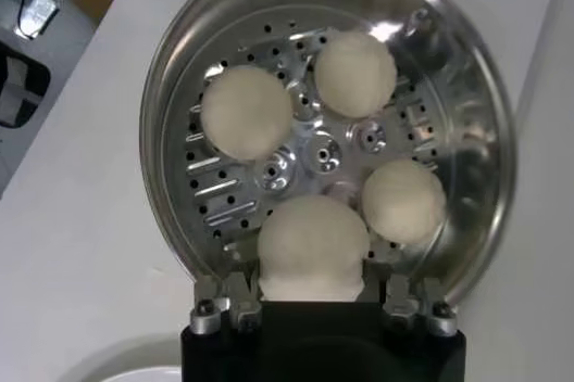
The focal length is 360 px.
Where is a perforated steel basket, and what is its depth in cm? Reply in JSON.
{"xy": [264, 24], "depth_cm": 32.5}
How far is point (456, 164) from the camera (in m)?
0.35
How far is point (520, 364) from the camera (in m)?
0.52
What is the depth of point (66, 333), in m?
0.39
